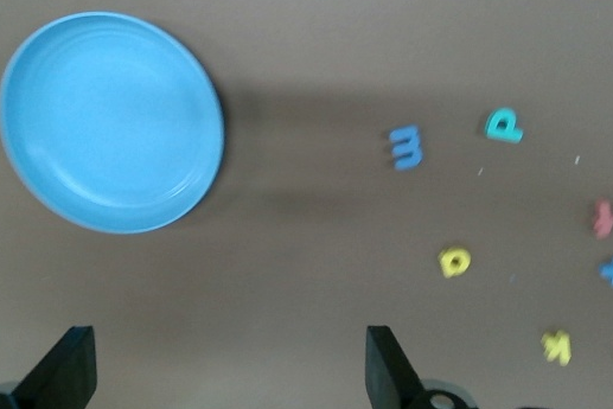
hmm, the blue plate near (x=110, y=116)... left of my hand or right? Left
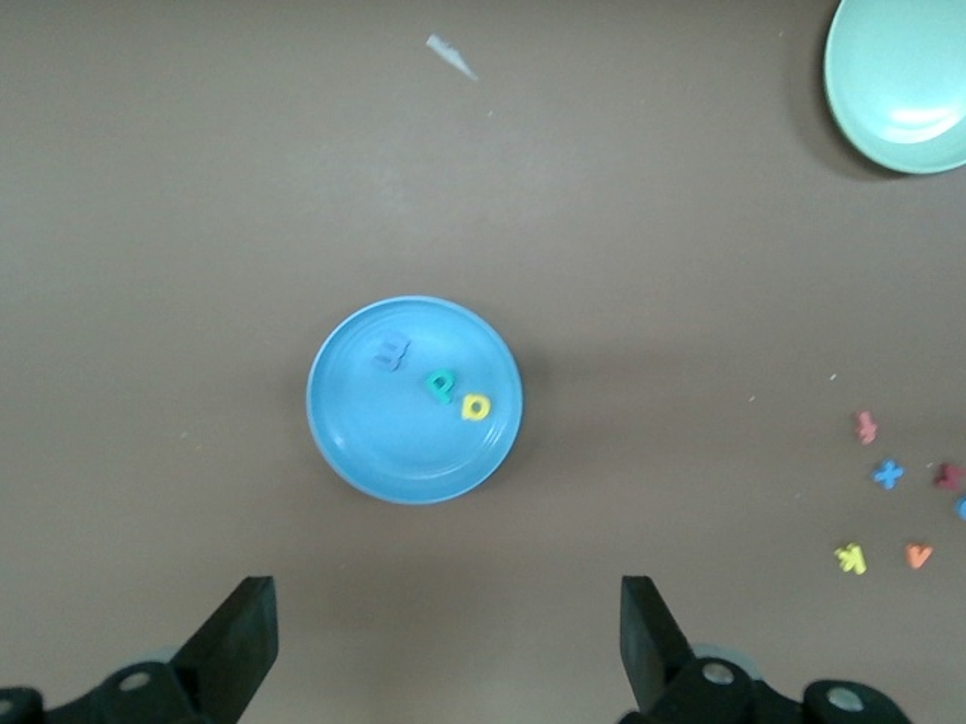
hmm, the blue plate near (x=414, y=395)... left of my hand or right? Left
